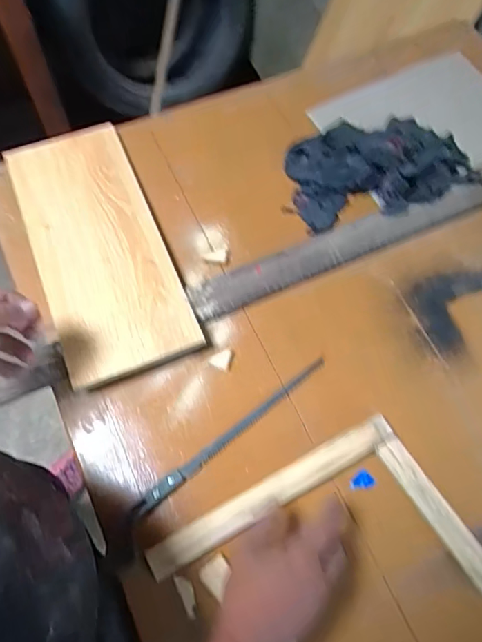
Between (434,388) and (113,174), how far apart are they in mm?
510

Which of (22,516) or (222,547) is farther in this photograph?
(222,547)

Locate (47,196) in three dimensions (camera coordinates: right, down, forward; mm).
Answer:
(-259, -167, 642)

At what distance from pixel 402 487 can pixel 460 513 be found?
0.239 ft

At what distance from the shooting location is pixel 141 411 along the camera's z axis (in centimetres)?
55.1

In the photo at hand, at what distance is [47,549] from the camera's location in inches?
11.75

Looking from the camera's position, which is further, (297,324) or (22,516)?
(297,324)

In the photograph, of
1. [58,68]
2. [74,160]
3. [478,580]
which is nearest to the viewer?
[478,580]

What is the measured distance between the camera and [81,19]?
1354 mm

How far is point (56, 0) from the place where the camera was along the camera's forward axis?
4.286 feet

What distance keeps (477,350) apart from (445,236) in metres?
0.162

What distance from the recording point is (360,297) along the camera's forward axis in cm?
61.2

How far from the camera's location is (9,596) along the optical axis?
0.247 meters

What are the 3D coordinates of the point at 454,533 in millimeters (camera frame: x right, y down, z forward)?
(226, 225, 498)

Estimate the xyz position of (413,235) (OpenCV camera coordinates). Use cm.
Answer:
(23.2, -11.5, 64.5)

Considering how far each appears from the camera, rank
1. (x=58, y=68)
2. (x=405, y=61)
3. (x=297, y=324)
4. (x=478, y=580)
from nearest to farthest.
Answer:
(x=478, y=580) → (x=297, y=324) → (x=405, y=61) → (x=58, y=68)

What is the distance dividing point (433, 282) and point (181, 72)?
152.4 centimetres

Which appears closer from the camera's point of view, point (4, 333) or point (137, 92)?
point (4, 333)

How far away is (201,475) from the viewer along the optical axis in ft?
1.711

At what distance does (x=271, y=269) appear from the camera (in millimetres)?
614

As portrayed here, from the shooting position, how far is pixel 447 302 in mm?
616

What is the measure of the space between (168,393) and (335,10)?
102.5cm

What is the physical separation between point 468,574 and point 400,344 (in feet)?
0.853
